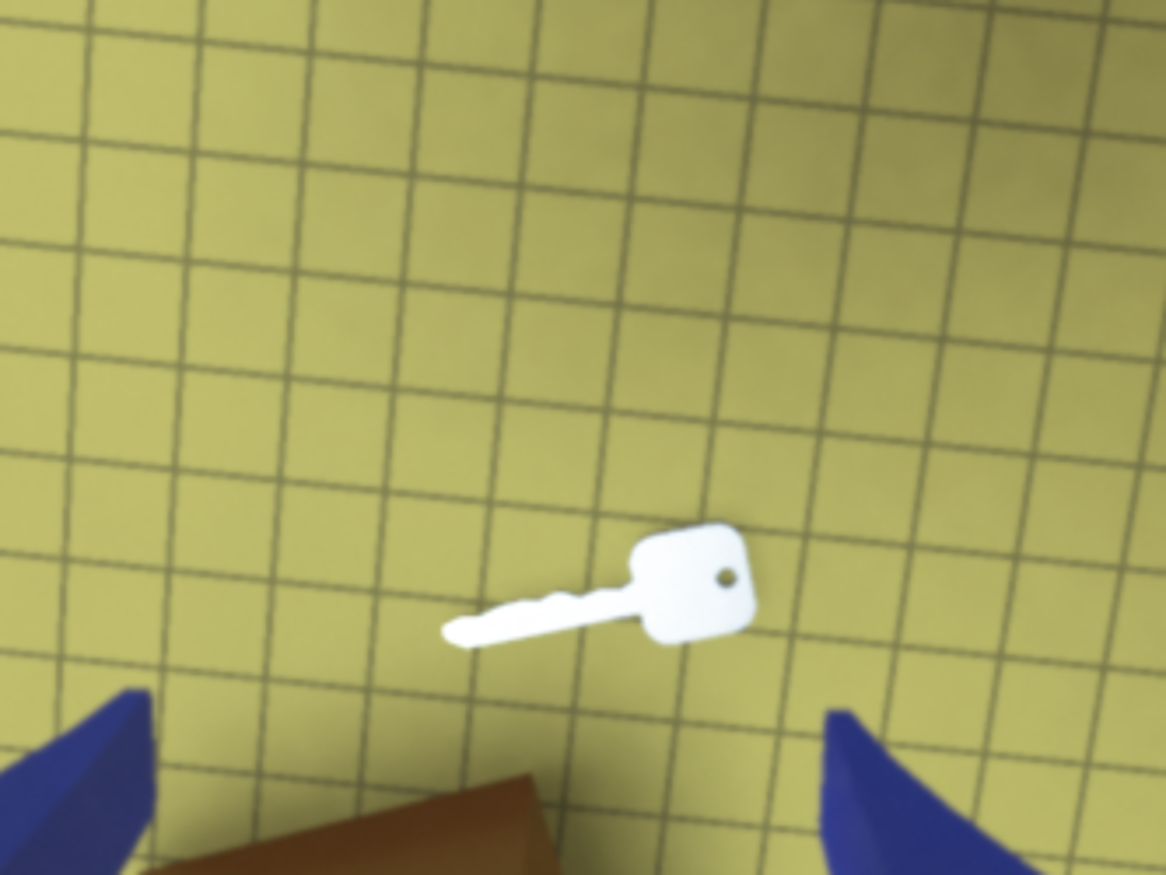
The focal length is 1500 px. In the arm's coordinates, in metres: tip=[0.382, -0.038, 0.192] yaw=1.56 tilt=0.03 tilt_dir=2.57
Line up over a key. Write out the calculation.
Key: at (656, 593)
Where the gripper would land: (533, 440)
Gap right in the picture ≈ 0.021 m
Gap up in the picture ≈ -0.026 m
Picture right, in the arm's axes = (cos(yaw), sin(yaw)) = (cos(1.56), sin(1.56)) = (0.011, 1.000)
Picture up, in the arm's axes = (-sin(yaw), cos(yaw)) = (-1.000, 0.011)
Move = gap right * picture right + gap up * picture up = 0.021 * (0.011, 1.000) + (-0.026) * (-1.000, 0.011) = (0.026, 0.021) m
Target = tip + move = (0.382, -0.038) + (0.026, 0.021) = (0.408, -0.017) m
Length of the move = sqrt(0.026^2 + 0.021^2) = 0.033 m
Lined up before the move (within 0.02 m)? 0.033 >= 0.02, so no
